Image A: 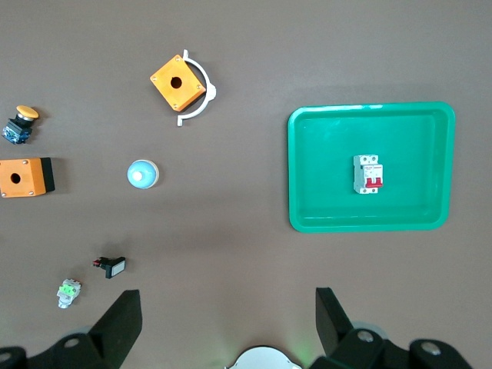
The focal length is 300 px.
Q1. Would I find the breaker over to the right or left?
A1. Right

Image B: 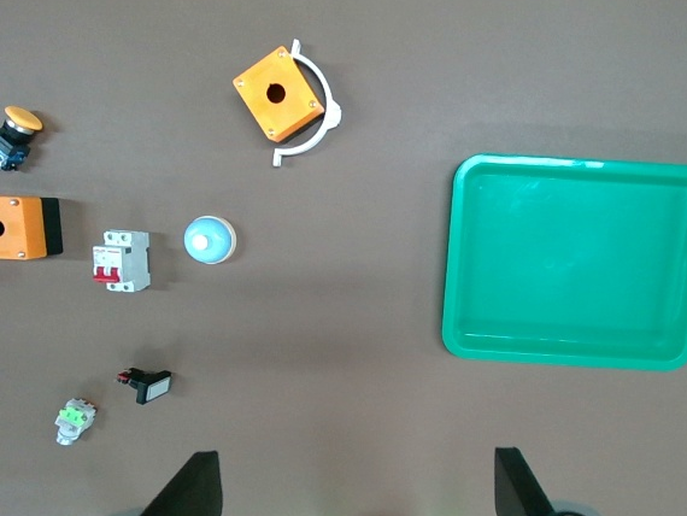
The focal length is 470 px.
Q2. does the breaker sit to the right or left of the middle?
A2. Left

